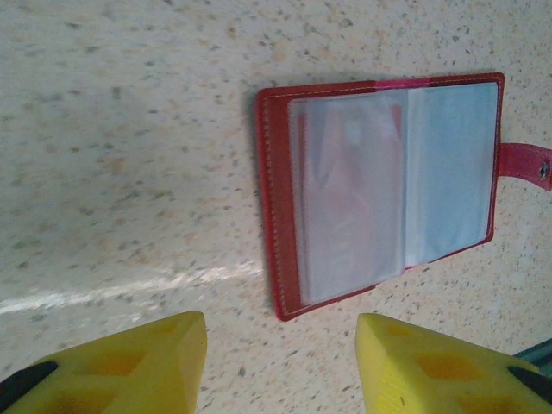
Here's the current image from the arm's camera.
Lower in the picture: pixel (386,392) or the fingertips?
Pixel (386,392)

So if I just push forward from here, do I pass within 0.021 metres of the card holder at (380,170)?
No

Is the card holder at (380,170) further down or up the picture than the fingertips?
Up

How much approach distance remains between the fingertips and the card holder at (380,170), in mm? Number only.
81

